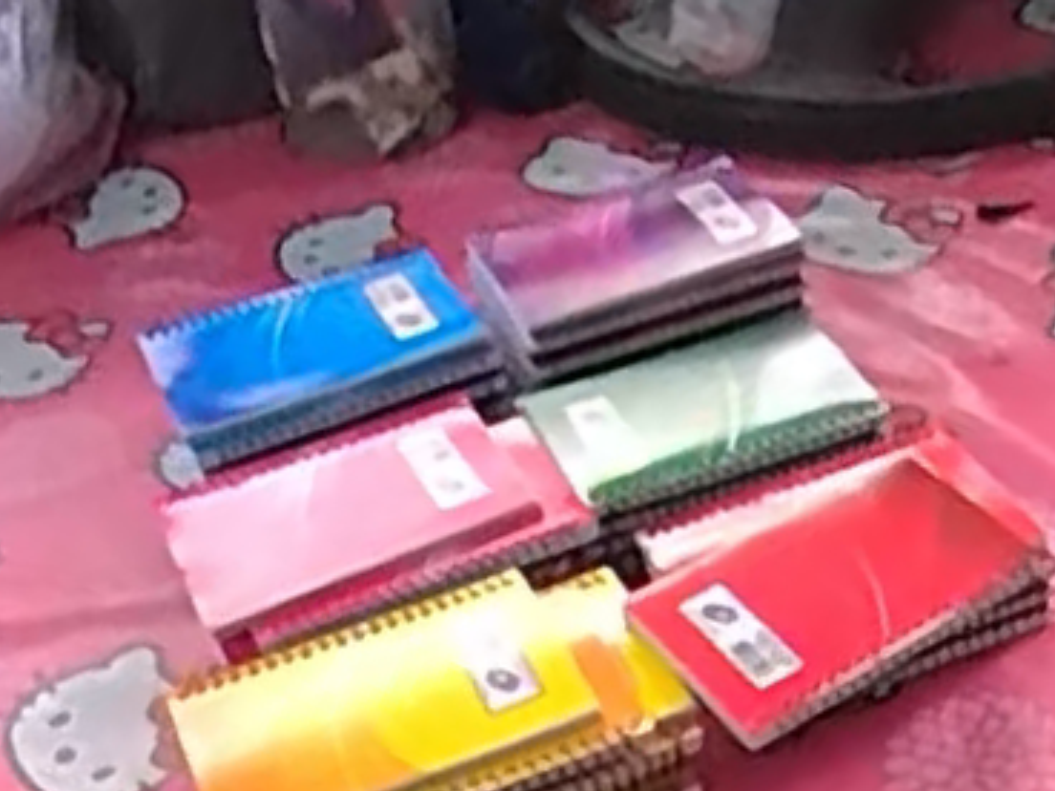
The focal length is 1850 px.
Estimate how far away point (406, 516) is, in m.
0.715
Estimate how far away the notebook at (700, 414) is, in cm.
78.0
